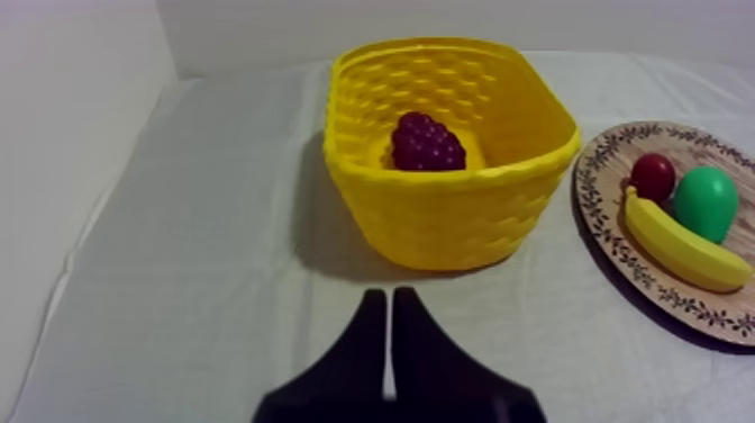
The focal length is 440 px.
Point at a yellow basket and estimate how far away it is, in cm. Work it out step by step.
Position in the image: (449, 219)
Opposite edges: (322, 147), (571, 161)
Apparent size = sqrt((571 - 322)^2 + (161 - 147)^2) = 249 px
Real size: about 17.5 cm
Depth = focal length * real size / apparent size = 440 * 17.5 / 249 = 30.9 cm
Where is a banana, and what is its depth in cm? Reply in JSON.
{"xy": [685, 248], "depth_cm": 29.8}
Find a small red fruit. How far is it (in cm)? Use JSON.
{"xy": [654, 176], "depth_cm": 36.1}
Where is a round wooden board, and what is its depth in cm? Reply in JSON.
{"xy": [601, 186], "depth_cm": 40.0}
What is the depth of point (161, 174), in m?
0.478
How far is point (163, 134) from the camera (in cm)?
54.5
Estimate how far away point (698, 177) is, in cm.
33.0
